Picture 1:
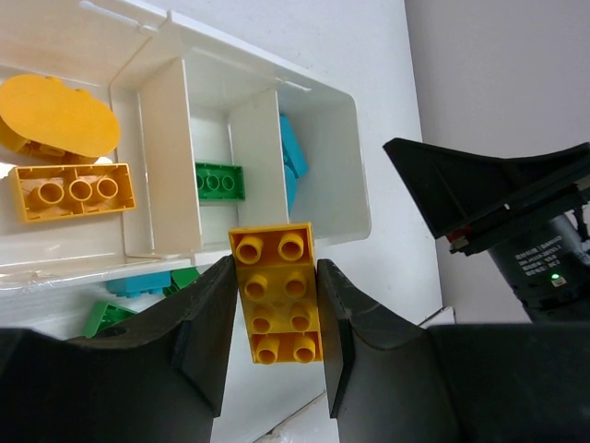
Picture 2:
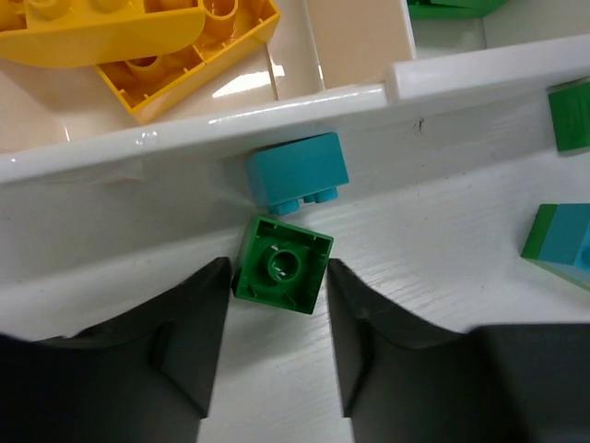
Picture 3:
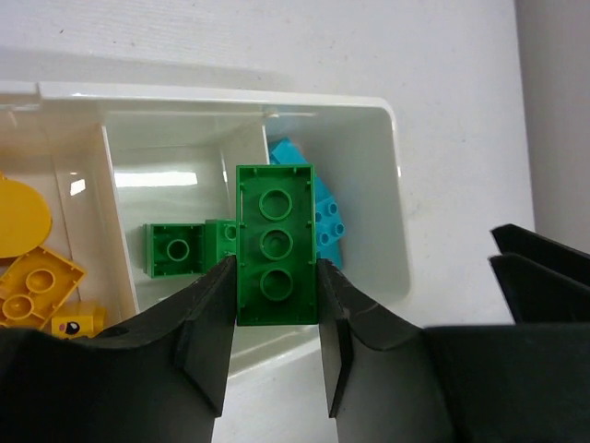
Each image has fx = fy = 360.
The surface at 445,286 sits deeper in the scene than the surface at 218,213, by 16 cm.
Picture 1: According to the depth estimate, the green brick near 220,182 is 31 cm from the camera.
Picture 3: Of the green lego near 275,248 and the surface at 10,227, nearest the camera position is the green lego near 275,248.
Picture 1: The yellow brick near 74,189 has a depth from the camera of 22 cm.
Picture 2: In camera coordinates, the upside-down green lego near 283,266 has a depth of 14 cm.
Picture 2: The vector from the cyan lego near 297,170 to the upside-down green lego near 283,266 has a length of 4 cm.
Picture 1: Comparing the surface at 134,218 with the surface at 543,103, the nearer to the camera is the surface at 134,218.
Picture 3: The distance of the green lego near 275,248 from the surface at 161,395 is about 9 cm.
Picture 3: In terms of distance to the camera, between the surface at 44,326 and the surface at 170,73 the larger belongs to the surface at 170,73.
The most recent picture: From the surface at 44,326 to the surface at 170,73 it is 18 cm.
